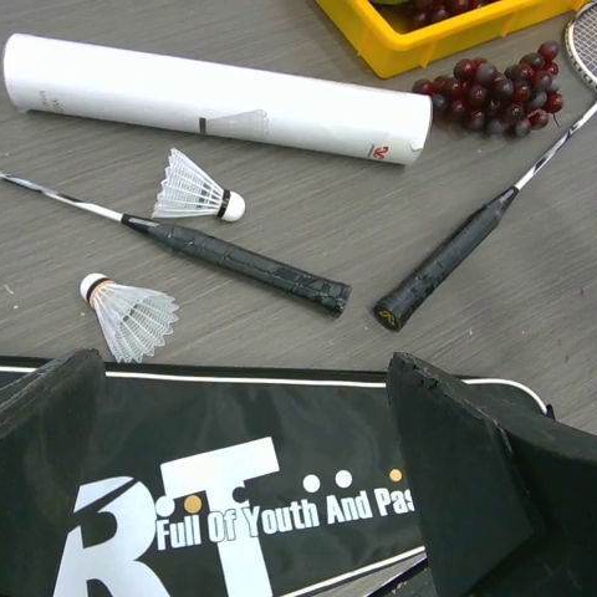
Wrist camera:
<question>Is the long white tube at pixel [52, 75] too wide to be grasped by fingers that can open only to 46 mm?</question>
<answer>Yes.</answer>
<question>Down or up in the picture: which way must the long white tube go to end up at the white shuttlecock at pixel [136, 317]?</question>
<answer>Down.</answer>
